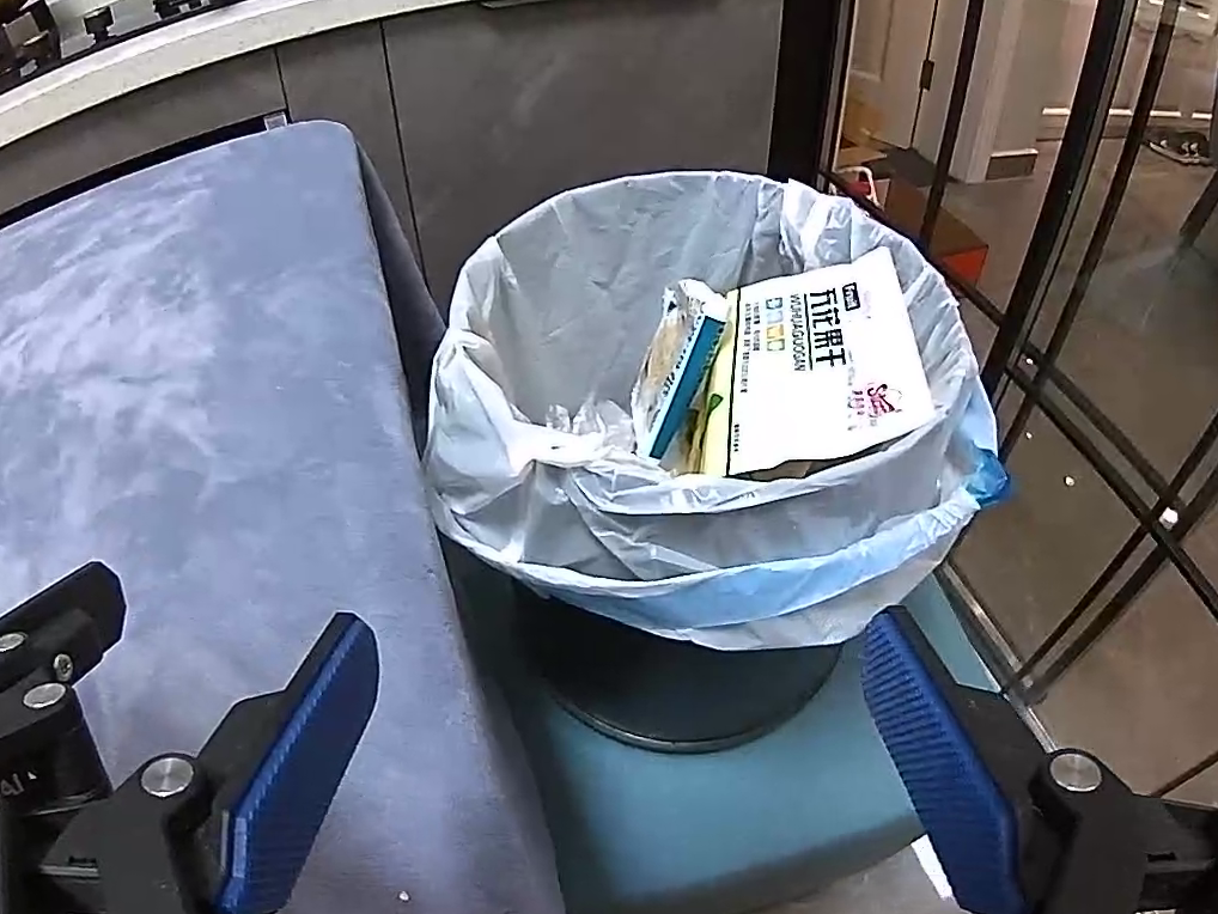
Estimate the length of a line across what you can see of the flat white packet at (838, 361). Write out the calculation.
Physical size ≈ 10.5 cm
Endpoints: (703, 401), (916, 339)
Size in the image = √((916 - 703)² + (401 - 339)²) = 222 px
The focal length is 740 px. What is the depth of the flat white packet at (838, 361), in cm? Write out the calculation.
Distance from the camera = focal length × physical size / size in the image = 740 × 10.5 / 222 = 35.0 cm
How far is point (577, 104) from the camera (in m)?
0.844
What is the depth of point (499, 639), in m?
0.515
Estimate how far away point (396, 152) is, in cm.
79.9
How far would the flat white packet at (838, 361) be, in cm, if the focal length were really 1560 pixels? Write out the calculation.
Distance from the camera = focal length × physical size / size in the image = 1560 × 10.5 / 222 = 73.8 cm
